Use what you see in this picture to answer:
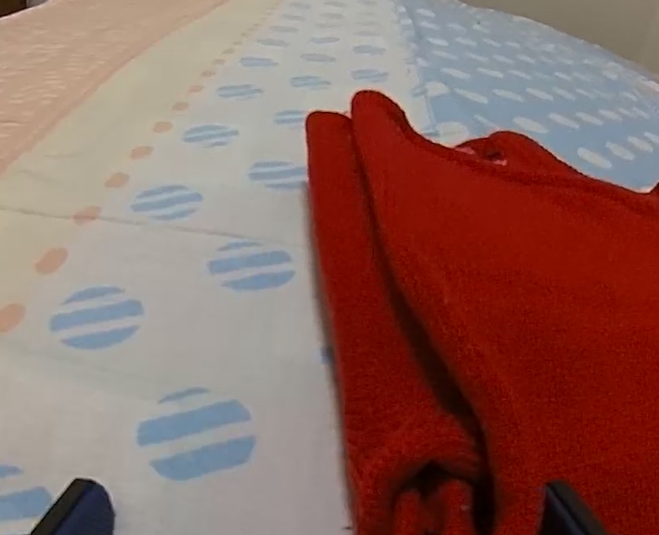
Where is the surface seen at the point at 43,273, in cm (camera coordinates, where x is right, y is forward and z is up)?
(-10.3, 15.9, 0.1)

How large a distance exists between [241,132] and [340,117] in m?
0.081

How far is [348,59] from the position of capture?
41.9 cm

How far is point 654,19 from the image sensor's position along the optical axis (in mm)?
1773

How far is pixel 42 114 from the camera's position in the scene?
0.265m

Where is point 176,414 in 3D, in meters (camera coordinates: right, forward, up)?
(-0.041, 0.124, -0.039)

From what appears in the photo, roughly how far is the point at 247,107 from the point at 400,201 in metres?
0.179

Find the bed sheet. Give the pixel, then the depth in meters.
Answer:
(4, 193), 0.195 meters

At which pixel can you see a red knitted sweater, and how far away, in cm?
(576,317), 14.3 cm

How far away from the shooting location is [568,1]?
5.933ft

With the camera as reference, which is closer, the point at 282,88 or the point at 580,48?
the point at 282,88

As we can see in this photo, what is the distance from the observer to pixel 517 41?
0.716 m

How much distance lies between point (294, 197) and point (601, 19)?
7.635ft

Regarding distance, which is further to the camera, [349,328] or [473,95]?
[473,95]

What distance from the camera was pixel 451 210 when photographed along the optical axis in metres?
0.171

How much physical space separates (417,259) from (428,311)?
1.8 centimetres

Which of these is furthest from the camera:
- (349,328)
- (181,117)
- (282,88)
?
(282,88)

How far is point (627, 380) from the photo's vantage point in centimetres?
12.8

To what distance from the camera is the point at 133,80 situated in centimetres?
32.0
